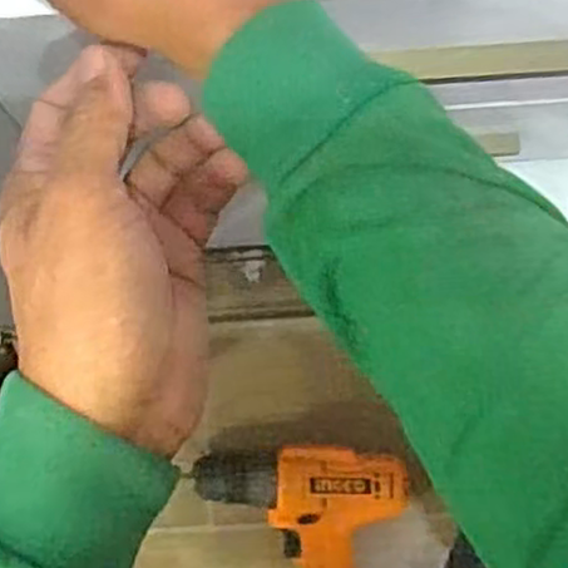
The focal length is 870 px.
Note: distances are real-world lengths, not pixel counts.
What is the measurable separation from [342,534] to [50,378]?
0.551 metres

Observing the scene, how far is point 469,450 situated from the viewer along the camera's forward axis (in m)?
0.287

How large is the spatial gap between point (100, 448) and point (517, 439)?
125 millimetres

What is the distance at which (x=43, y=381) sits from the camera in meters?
0.273

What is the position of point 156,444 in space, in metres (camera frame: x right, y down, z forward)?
(-0.042, 0.052, 0.291)

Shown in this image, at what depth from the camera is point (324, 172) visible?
0.279m

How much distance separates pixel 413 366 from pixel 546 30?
0.218m

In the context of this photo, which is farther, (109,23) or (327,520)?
(327,520)

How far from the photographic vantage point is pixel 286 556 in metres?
0.786

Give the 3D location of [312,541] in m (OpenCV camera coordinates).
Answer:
(0.022, 0.216, 0.783)

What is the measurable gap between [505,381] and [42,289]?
0.146 metres

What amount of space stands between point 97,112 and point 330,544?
567 mm

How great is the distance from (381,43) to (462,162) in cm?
16.5

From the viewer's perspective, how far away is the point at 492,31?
0.427 m

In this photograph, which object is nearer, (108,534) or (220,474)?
(108,534)

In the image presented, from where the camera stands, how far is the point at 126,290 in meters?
0.273

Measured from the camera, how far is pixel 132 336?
273 mm

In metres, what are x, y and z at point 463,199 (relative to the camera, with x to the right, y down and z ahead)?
(0.056, -0.027, 0.279)

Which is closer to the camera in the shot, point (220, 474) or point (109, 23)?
point (109, 23)

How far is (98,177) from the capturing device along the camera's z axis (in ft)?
0.930

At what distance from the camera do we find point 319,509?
77.8cm
